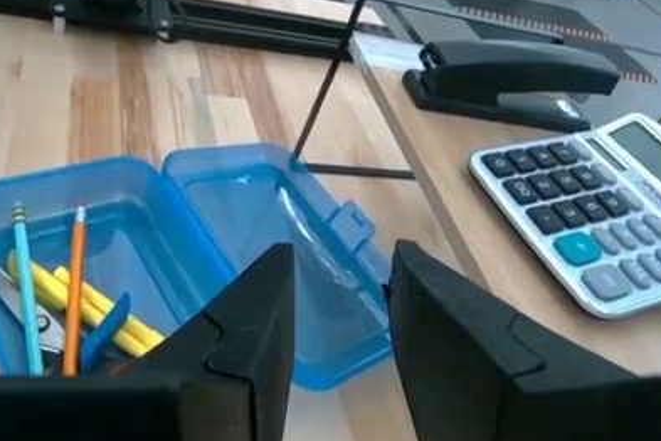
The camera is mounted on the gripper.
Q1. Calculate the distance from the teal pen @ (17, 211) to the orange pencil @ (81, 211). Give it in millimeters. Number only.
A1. 42

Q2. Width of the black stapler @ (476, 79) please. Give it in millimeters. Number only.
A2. 57

